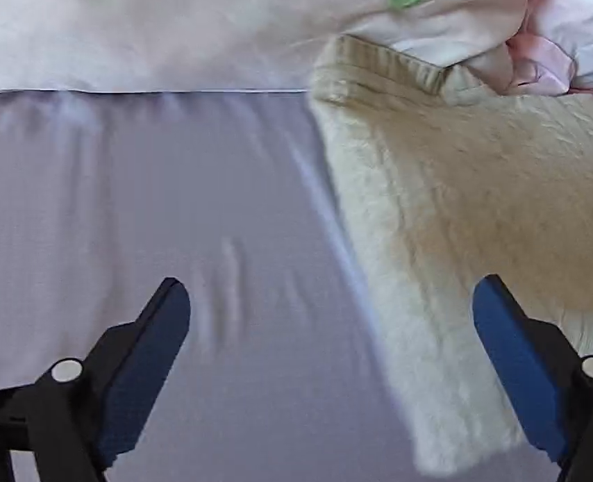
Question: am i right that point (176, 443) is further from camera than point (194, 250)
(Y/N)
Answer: N

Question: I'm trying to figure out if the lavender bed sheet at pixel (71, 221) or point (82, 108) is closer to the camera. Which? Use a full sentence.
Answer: Of the lavender bed sheet at pixel (71, 221) and point (82, 108), the shallower in depth is the lavender bed sheet at pixel (71, 221).

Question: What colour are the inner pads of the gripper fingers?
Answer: The inner pads of the gripper fingers are dark blue.

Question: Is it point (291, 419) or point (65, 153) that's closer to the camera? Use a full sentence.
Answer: Of point (291, 419) and point (65, 153), the one in front from the camera's view is point (291, 419).

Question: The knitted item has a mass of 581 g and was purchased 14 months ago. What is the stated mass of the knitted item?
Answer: 581 g

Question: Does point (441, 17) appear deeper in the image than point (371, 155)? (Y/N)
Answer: Y

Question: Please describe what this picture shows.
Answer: The picture shows a cream knitted item lying on a smooth, purplish-grey fabric surface, with pale fabric along the top and two gripper fingers visible at the lower left and right.

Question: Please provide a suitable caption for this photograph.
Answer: A gripper is positioned above a cream knitted textile on a bed-like surface.

